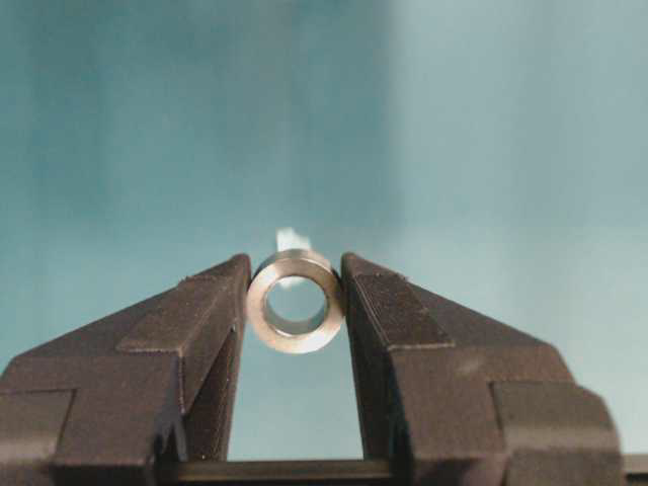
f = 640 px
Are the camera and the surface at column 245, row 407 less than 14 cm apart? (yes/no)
No

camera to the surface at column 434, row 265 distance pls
22.6 cm

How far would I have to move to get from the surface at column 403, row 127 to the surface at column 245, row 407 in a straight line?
11.3 cm

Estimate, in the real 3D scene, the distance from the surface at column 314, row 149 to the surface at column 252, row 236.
3.7 cm

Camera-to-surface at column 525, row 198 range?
22.4 cm

